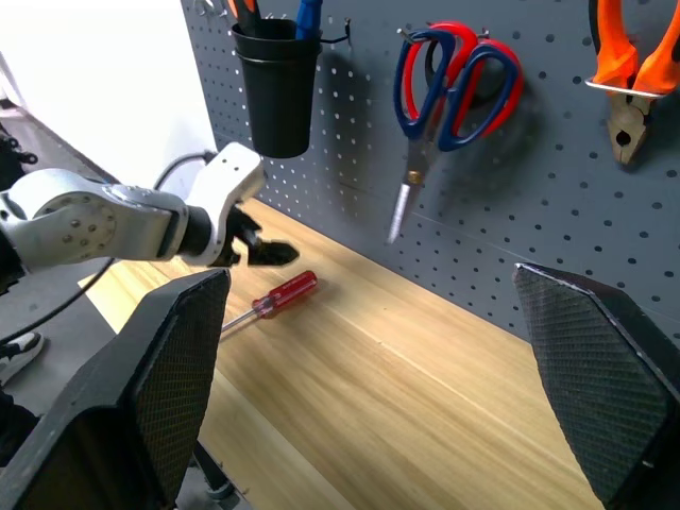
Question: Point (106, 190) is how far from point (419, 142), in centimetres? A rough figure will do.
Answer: 25cm

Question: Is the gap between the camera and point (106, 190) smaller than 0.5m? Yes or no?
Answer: Yes

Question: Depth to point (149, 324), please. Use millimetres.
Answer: 70mm

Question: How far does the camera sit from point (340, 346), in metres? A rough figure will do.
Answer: 0.45m

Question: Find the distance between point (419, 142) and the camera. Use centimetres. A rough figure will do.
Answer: 36cm

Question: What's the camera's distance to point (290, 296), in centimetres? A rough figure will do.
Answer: 51cm

